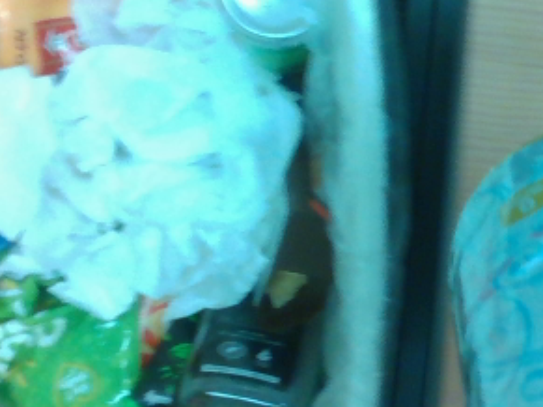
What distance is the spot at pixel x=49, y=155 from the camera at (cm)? 54.7
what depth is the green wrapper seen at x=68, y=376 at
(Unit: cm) 58.0
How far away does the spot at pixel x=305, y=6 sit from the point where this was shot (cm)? 54.6
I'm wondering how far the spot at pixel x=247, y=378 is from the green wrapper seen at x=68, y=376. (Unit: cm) 8.9
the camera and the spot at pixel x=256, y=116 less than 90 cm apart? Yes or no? yes
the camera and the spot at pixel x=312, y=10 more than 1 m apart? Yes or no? no
